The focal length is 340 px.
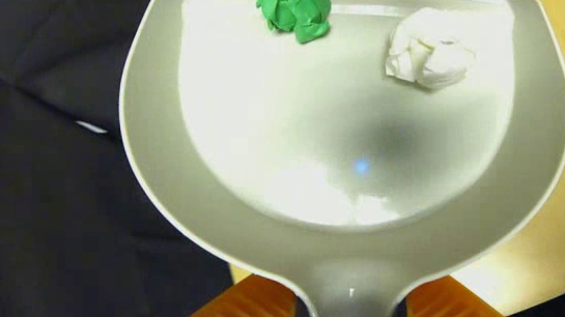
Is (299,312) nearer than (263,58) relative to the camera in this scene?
Yes

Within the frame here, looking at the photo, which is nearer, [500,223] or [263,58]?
[500,223]

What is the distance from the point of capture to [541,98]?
0.377 feet

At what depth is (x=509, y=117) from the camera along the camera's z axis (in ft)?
0.427

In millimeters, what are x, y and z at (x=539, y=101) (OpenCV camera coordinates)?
(116, -27, 116)

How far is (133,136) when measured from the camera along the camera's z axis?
0.417ft

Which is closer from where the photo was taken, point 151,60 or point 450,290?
point 450,290

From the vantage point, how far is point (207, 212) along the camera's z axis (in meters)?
0.131

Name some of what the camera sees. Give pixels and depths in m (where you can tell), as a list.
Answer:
- white paper ball (429,48)
- green paper ball (294,5)
- dustpan (347,153): 0.145 m

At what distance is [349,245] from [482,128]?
0.086 metres

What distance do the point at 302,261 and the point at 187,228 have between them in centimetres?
4.4

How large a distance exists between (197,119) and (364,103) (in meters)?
0.080

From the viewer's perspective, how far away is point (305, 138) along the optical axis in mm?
149

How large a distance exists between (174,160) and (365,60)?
0.101m

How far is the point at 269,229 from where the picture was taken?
138mm

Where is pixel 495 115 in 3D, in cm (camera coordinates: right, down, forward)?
(10.0, -2.1, 13.2)

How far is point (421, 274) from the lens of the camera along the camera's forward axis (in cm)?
10.1

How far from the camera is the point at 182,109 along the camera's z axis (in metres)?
0.157
